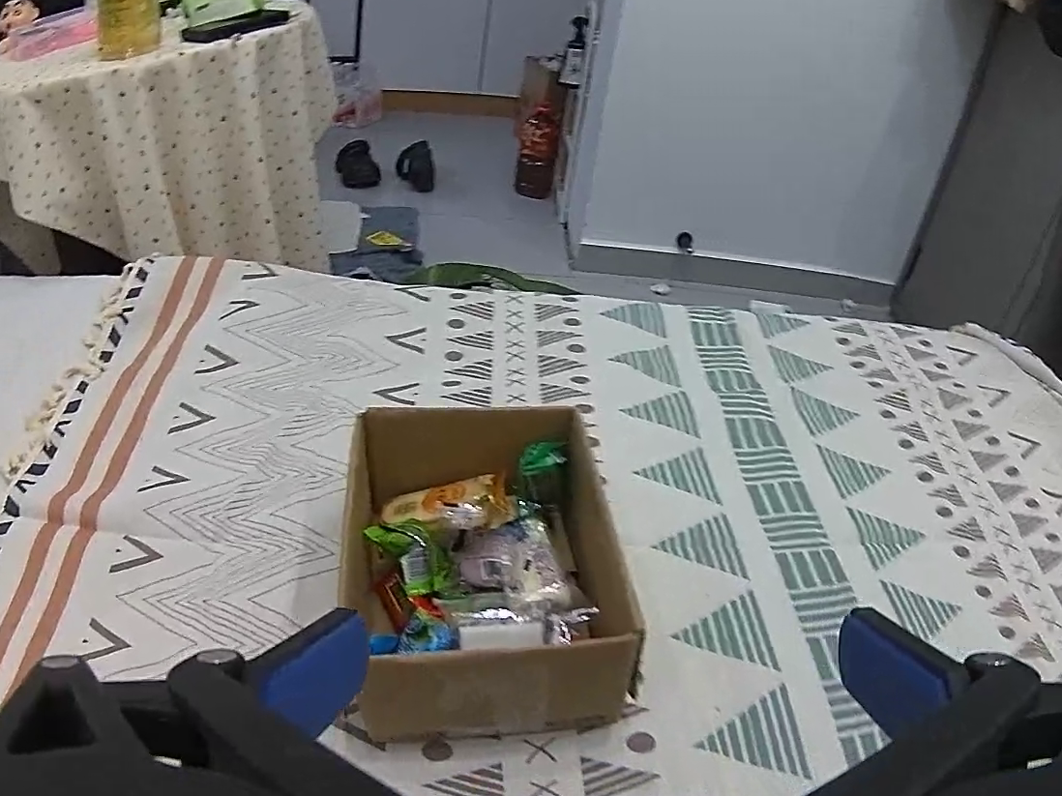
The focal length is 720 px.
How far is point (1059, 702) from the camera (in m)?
0.080
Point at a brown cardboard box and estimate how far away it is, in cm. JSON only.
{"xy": [402, 448], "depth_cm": 48.7}
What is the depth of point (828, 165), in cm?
167.1
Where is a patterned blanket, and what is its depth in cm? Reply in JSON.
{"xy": [795, 470], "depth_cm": 64.0}
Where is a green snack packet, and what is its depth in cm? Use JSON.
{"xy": [424, 562], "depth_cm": 43.9}
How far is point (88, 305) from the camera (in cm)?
64.1
